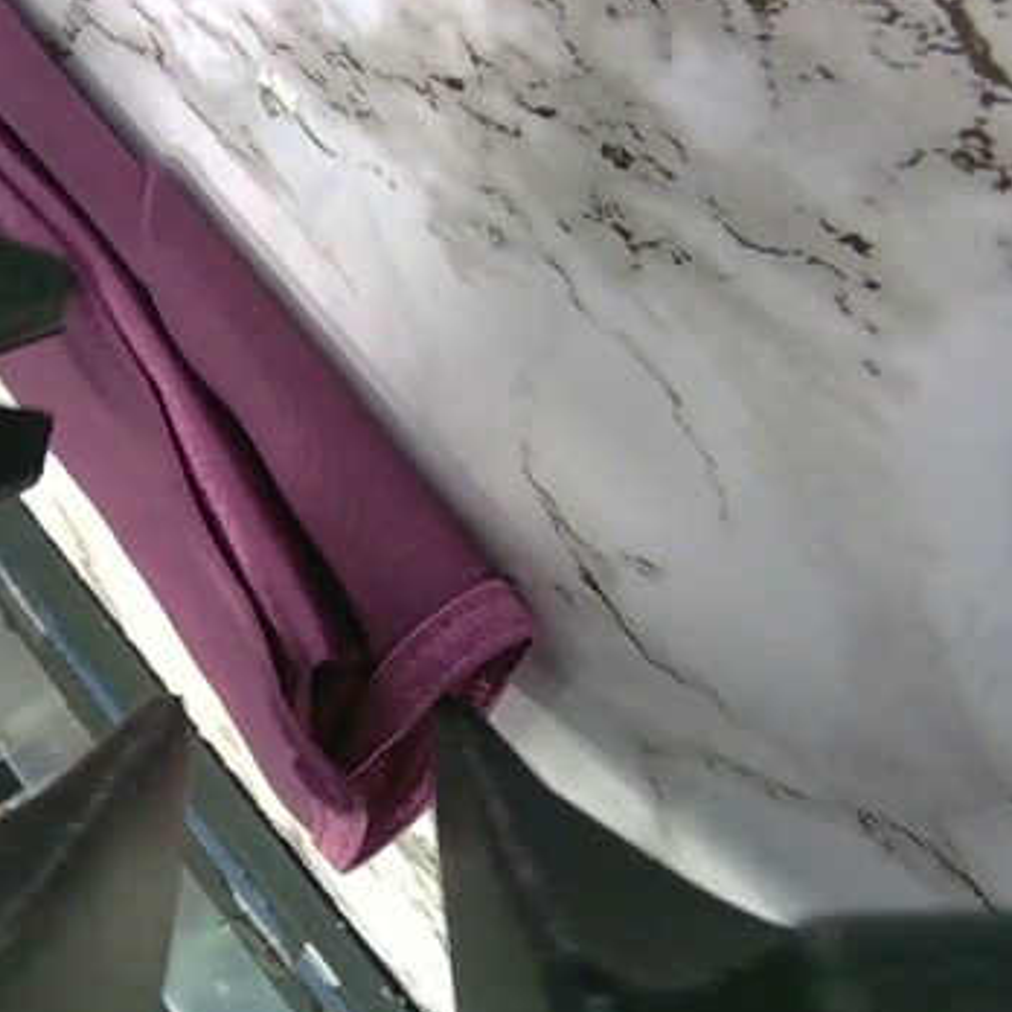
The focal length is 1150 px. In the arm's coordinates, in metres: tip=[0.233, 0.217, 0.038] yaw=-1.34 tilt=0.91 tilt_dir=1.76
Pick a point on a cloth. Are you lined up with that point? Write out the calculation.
Cloth: pixel (335, 603)
Going straight down, the gripper lands at: (375, 679)
Error right in the image ≈ -0.013 m
Error up in the image ≈ 0.000 m
Image right, in the arm's axes = (cos(yaw), sin(yaw)) = (cos(-1.34), sin(-1.34)) = (0.229, -0.973)
Image up, in the arm's axes = (-sin(yaw), cos(yaw)) = (0.973, 0.229)
Move = error right * image right + error up * image up = -0.013 * (0.229, -0.973) + 0.000 * (0.973, 0.229) = (-0.003, 0.013) m
Goal = tip + move = (0.233, 0.217) + (-0.003, 0.013) = (0.230, 0.230) m
Distance to move = sqrt((-0.003)^2 + 0.013^2) = 0.013 m
Lined up (within 0.02 m)? 0.013 < 0.02, so yes
